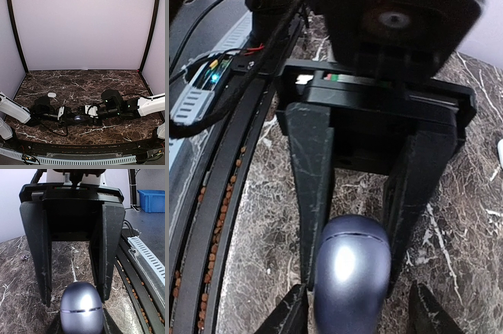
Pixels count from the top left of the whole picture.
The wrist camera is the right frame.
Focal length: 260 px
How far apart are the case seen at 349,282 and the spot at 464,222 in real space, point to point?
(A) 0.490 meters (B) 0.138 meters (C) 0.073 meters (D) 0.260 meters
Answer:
(D) 0.260 meters
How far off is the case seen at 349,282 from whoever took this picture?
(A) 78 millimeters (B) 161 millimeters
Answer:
(A) 78 millimeters
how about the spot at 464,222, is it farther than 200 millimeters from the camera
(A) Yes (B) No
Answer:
(A) Yes
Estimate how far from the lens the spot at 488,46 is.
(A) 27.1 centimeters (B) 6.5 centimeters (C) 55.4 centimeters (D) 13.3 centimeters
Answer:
(C) 55.4 centimeters
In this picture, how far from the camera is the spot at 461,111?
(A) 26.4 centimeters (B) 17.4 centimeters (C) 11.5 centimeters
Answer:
(C) 11.5 centimeters
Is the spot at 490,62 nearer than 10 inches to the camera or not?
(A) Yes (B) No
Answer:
(B) No
